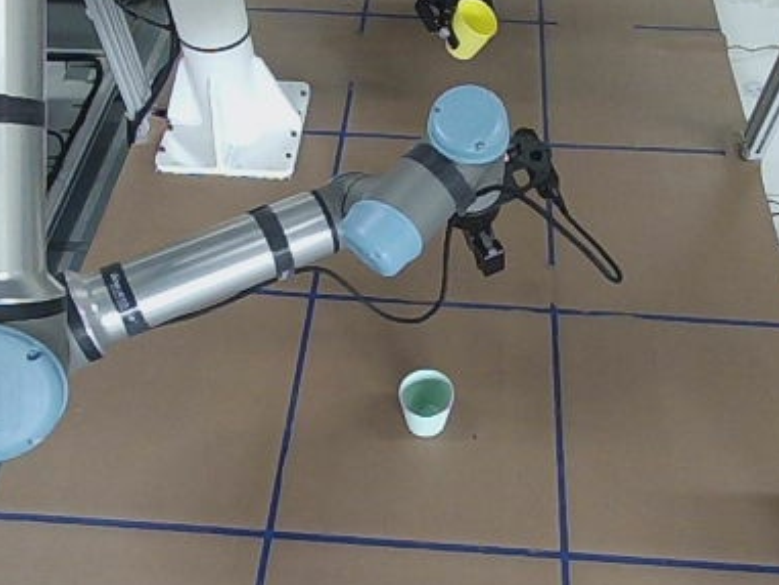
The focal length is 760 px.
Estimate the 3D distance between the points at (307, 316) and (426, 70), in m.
0.671
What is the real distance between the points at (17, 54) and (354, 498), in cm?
69.4
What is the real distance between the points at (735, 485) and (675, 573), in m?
0.163
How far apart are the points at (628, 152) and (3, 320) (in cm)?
119.0
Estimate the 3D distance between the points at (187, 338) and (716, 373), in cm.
83.2
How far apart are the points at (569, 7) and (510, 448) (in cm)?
112.5
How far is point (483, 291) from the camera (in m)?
1.257
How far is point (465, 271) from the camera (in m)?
1.280
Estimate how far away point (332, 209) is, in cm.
81.4
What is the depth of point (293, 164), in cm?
142.4
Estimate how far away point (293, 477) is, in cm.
106.9
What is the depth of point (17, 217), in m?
0.585
